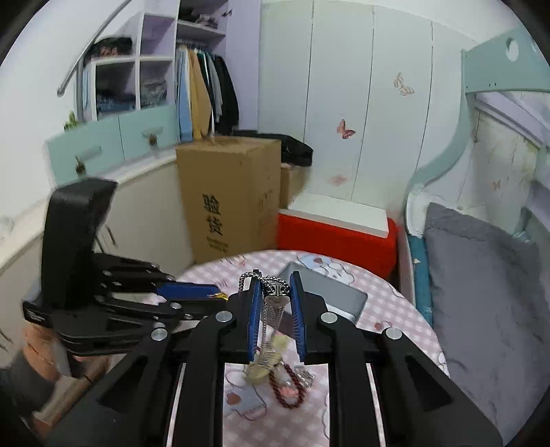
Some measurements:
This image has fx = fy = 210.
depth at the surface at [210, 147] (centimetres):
90.0
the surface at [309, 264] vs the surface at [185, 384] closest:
surface at [185, 384]
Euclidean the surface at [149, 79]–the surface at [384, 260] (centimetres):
167.5
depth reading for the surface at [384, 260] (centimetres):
113.4
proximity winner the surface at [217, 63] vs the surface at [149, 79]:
surface at [149, 79]
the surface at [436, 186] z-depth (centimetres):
108.7
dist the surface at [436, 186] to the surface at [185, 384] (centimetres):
154.2
